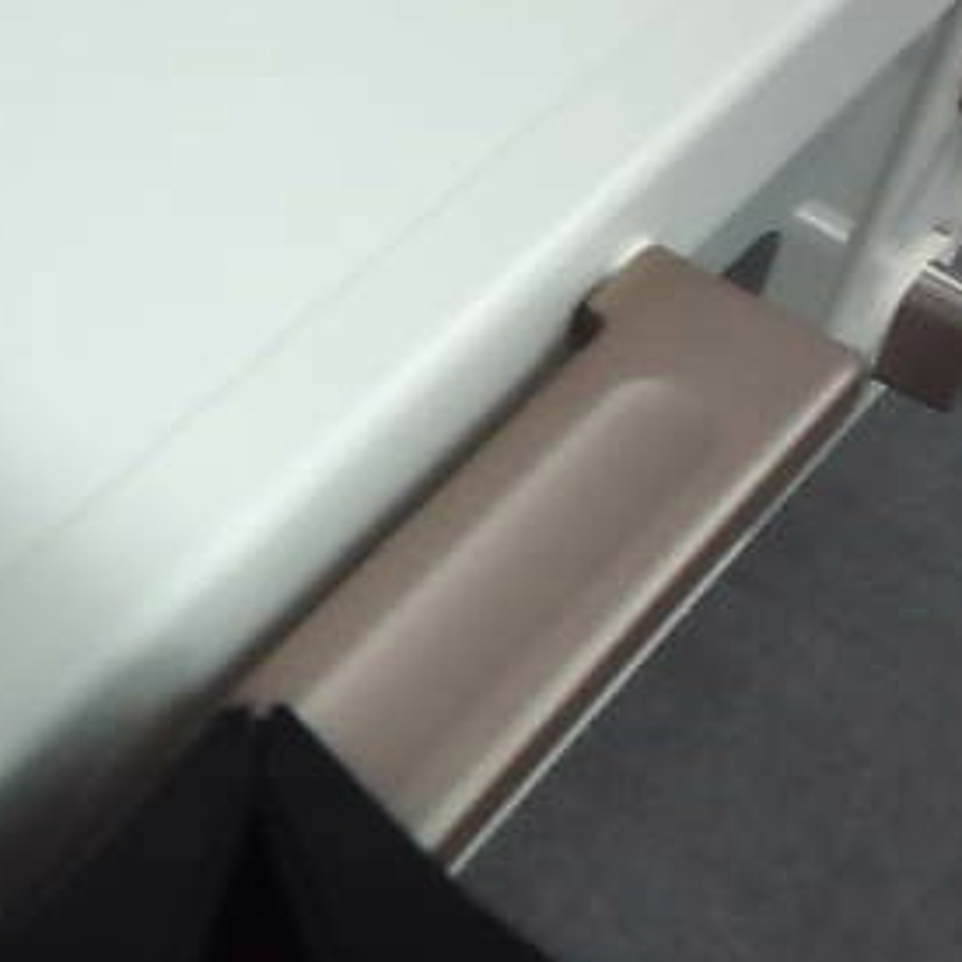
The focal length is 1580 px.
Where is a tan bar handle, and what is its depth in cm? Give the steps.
Location: (575, 526)
Endpoints: (469, 455), (663, 627)
Size in the image = sqrt((663 - 469)**2 + (627 - 455)**2) = 259 px
Real size ~ 2.5 cm
Depth = focal length * real size / size in the image = 1580 * 2.5 / 259 = 15.3 cm
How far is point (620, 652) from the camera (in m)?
0.148
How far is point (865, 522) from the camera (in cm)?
37.5
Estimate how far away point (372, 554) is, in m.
0.155
